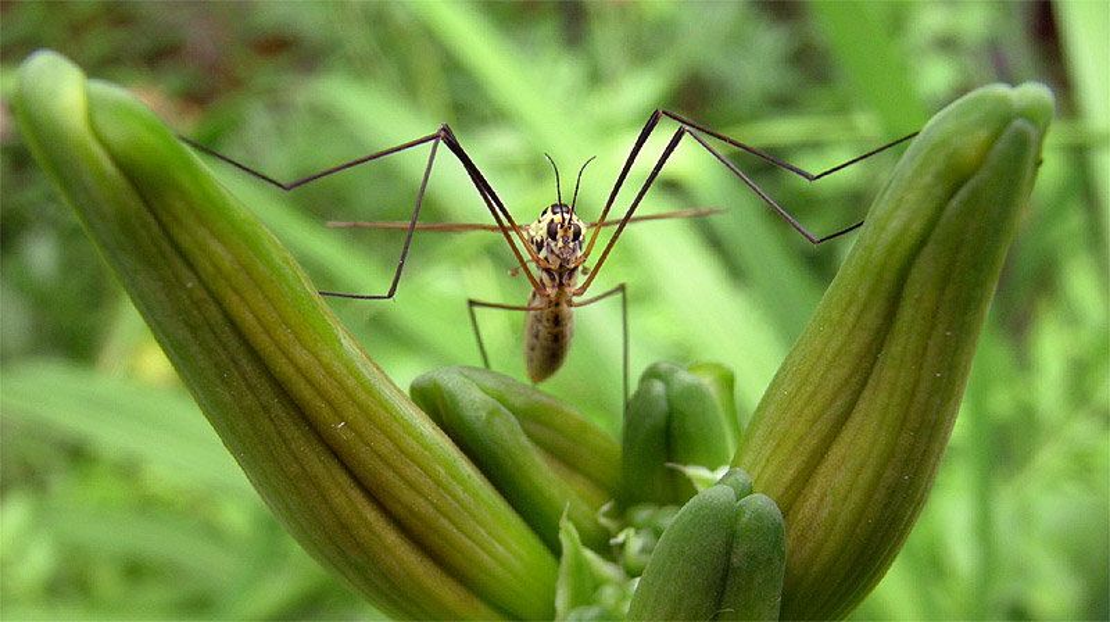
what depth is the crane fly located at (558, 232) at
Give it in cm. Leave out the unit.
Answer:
10.0
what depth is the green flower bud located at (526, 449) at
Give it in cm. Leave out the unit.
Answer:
7.9
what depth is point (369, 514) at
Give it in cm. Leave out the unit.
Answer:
7.3
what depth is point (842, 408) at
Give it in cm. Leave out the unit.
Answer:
7.1
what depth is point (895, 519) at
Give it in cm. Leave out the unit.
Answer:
7.1
